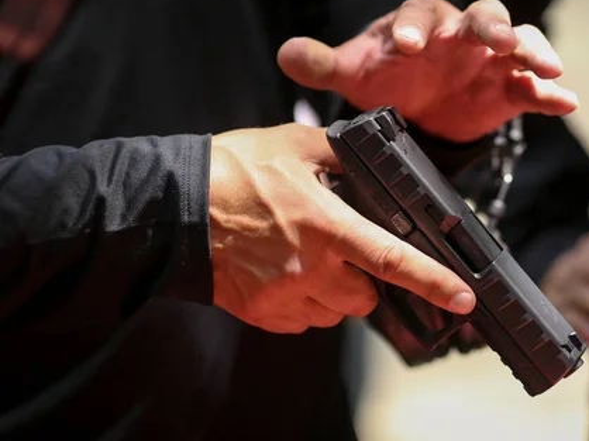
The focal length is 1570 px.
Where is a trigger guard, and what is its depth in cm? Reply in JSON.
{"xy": [419, 321], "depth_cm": 87.0}
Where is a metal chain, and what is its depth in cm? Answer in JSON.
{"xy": [502, 172], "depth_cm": 103.2}
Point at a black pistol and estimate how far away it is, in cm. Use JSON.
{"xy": [454, 245], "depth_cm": 84.1}
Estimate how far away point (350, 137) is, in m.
0.831
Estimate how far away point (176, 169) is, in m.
0.804
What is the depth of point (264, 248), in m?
0.813
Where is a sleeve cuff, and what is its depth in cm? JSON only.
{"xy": [192, 226], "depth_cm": 80.3}
